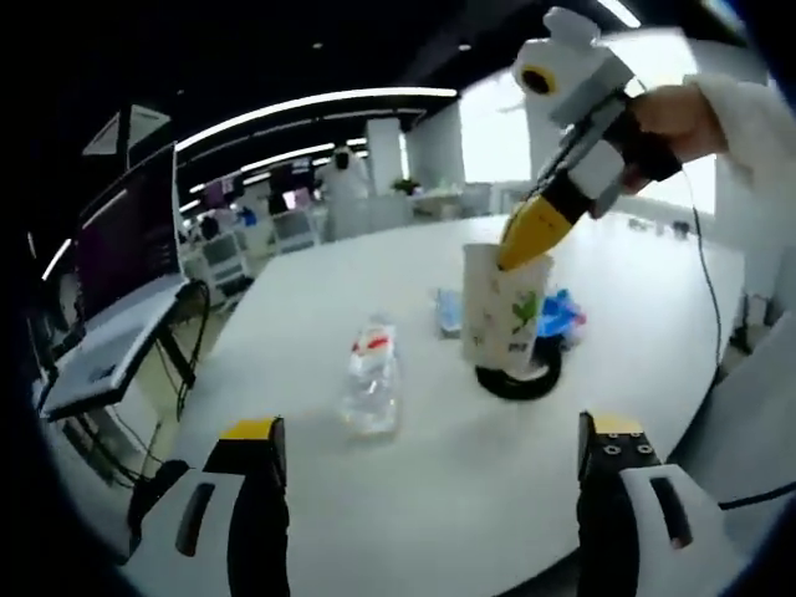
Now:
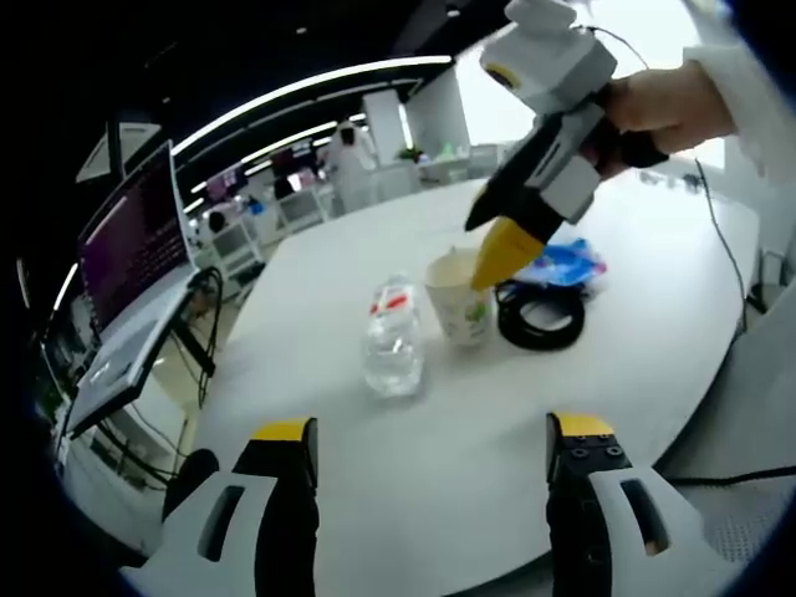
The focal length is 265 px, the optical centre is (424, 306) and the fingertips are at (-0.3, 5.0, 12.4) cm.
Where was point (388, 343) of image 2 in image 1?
[366, 383]
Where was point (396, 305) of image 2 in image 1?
[375, 346]
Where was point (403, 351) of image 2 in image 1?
[378, 392]
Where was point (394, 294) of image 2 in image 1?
[375, 334]
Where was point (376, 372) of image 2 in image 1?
[353, 409]
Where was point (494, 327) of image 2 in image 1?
[473, 375]
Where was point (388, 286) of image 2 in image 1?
[370, 325]
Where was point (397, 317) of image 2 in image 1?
[375, 359]
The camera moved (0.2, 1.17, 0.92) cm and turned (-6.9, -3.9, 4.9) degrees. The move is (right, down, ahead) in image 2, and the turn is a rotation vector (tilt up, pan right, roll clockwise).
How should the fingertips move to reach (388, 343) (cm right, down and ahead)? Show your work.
Match in image 1: (366, 383)
Lens distortion: small
Corrected for the turn = (366, 383) rotated by (6.9, 3.9, -4.9) degrees = (391, 352)
Disparity in y = 352 - 343 = 9 px, too small to triangulate
Estimated depth: about 24.4 cm
Right of the camera = (x - centre x) * depth / focal length = (388 - 424) * 24.4 / 265 = -3.3 cm
Down from the camera = (y - centre y) * depth / focal length = (343 - 306) * 24.4 / 265 = 3.4 cm
From the fingertips = (right, down, depth) - fingertips = (-3.3, 3.4, 24.4) - (-0.3, 5.0, 12.4) = (-3.0, -1.6, 12.0) cm
Between the fingers? no
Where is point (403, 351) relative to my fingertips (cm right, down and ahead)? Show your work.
Match in image 1: (378, 392)
Lens distortion: small
Corrected for the turn = (378, 392) rotated by (6.9, 3.9, -4.9) degrees = (403, 360)
Disparity in y = 360 - 351 = 9 px, too small to triangulate
Estimated depth: about 24.3 cm
Right of the camera = (x - centre x) * depth / focal length = (403 - 424) * 24.3 / 265 = -1.9 cm
Down from the camera = (y - centre y) * depth / focal length = (351 - 306) * 24.3 / 265 = 4.1 cm
From the fingertips = (right, down, depth) - fingertips = (-1.9, 4.1, 24.3) - (-0.3, 5.0, 12.4) = (-1.6, -0.9, 11.9) cm
Between the fingers? no
